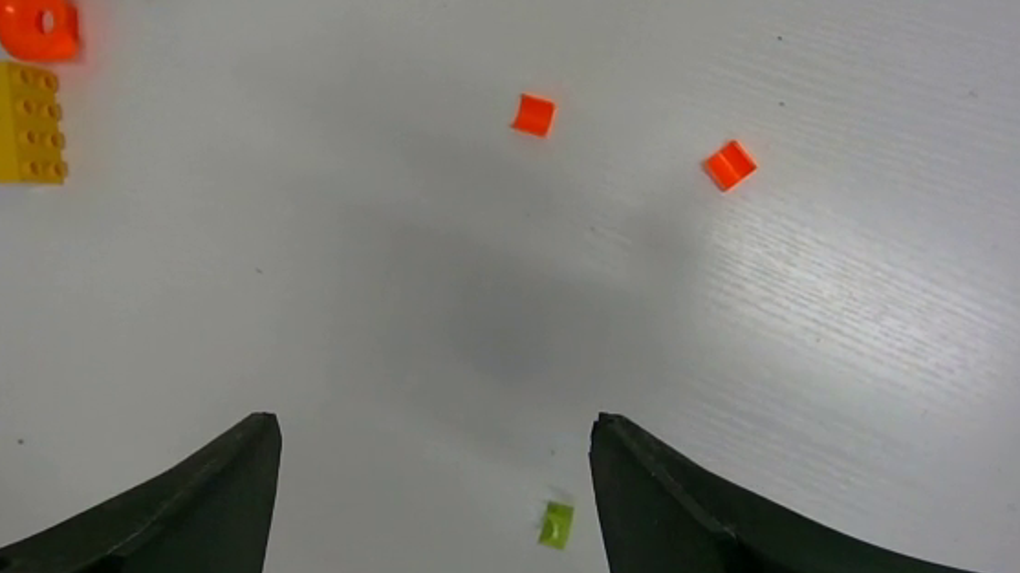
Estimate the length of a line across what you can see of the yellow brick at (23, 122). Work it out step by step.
Real span ~ 6.2 cm
Edge pixels: (17, 63), (30, 181)
Span in the image = sqrt((30 - 17)**2 + (181 - 63)**2) = 119 px
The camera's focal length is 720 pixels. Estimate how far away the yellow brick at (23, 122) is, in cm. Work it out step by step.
Distance from the camera = focal length * real span / span in the image = 720 * 6.2 / 119 = 37.5 cm
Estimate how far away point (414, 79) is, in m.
0.344
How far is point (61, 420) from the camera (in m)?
0.432
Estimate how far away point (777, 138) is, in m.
0.302
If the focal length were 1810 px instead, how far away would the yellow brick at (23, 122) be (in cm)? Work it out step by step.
Distance from the camera = focal length * real span / span in the image = 1810 * 6.2 / 119 = 94.3 cm
